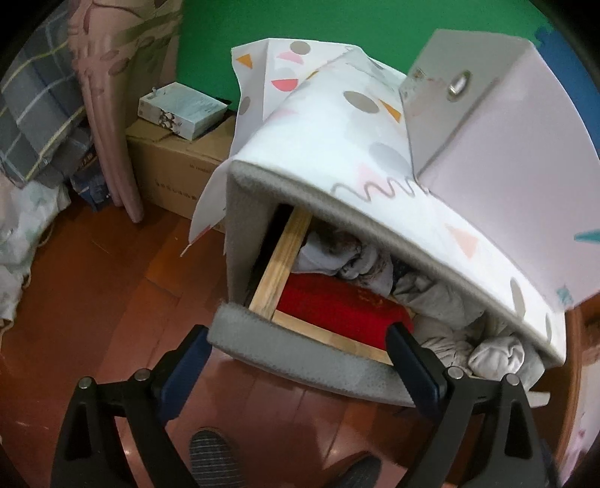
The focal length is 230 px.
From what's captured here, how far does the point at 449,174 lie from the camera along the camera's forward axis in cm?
9.6

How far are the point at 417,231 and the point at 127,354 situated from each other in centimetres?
55.3

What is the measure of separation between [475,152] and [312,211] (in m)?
0.090

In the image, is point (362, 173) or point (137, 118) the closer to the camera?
point (362, 173)

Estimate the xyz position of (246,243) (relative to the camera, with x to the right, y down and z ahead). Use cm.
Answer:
(-3.3, -1.0, 14.9)

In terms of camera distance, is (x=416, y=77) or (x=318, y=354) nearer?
(x=318, y=354)

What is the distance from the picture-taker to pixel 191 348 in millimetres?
82

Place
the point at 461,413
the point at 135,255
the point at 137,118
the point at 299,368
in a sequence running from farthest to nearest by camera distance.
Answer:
the point at 135,255
the point at 137,118
the point at 299,368
the point at 461,413

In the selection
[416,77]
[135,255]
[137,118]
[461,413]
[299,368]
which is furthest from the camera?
[135,255]

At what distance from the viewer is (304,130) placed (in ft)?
0.345

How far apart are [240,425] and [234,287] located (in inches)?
14.76

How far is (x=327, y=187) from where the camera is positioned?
0.299ft

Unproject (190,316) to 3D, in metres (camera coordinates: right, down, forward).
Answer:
(-0.229, 0.126, 0.452)

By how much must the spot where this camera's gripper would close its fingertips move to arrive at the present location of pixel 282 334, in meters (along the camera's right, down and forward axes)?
(-0.006, -0.001, -0.033)

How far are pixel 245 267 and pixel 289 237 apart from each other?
4.8cm

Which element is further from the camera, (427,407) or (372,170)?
(372,170)

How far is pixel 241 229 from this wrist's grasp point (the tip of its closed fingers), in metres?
0.061

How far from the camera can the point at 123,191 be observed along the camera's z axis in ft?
1.209

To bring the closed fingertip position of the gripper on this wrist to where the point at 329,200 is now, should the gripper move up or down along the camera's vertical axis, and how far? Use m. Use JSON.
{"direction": "up", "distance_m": 0.058}

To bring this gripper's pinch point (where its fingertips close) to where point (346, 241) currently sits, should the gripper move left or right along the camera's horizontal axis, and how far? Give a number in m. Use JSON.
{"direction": "right", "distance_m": 0.038}

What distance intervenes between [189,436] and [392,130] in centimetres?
59.0

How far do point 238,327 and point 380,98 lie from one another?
0.693 ft

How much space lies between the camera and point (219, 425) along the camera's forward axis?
14.62 inches

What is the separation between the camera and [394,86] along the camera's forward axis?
20.4 centimetres

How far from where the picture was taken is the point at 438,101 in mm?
102

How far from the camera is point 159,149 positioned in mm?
346

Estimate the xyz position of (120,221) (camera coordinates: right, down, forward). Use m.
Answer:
(-0.476, -0.099, 0.483)
